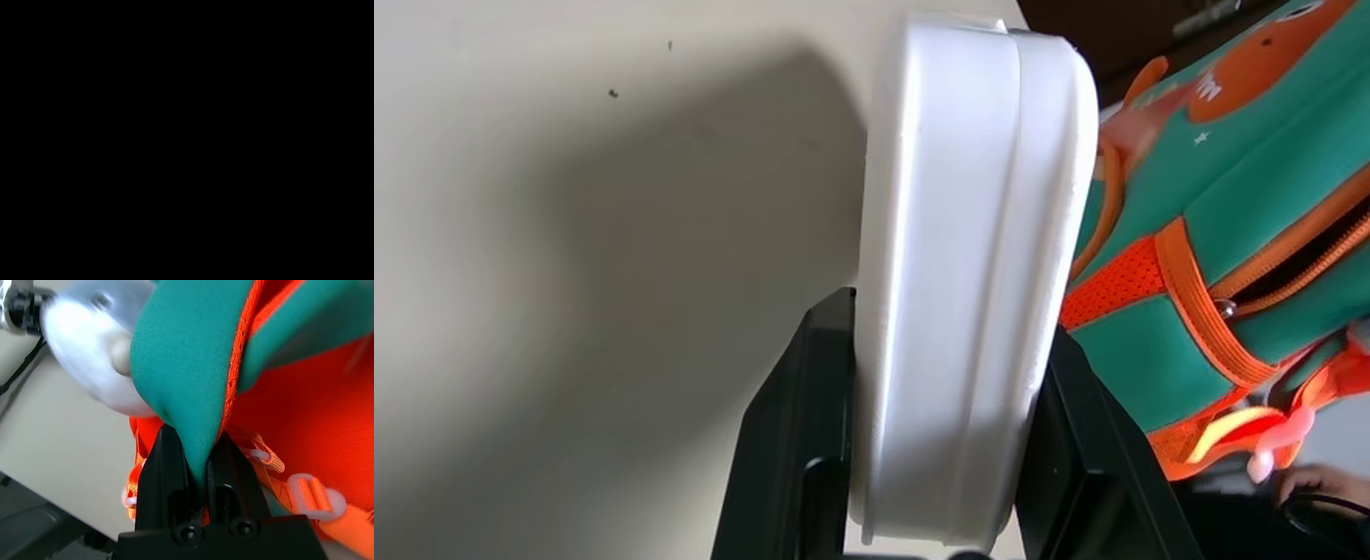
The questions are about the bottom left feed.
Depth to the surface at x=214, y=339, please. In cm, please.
8.3
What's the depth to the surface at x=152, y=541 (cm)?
6.6
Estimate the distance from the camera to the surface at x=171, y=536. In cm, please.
6.7
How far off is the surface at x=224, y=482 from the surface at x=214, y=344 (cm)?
4.1
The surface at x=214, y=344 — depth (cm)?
8.3
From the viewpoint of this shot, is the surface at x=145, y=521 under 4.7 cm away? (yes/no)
No.
